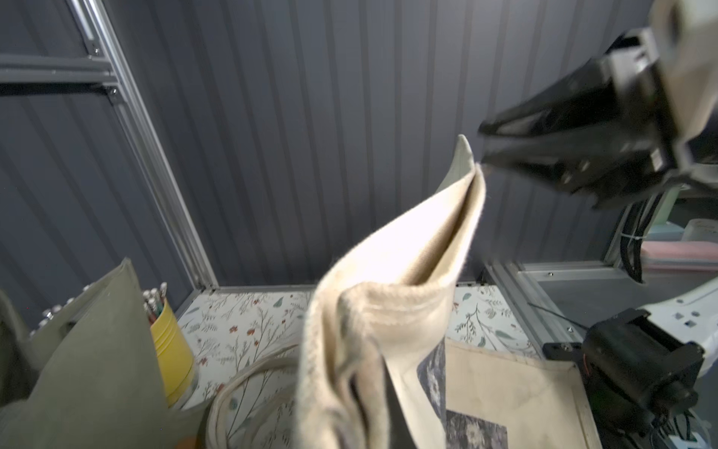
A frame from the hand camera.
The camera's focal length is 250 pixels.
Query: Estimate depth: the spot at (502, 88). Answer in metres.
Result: 0.450 metres
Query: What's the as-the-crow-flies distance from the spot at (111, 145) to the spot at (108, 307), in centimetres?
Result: 38.6 centimetres
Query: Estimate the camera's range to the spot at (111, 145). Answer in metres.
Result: 0.455 metres
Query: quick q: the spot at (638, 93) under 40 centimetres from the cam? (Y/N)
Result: Y
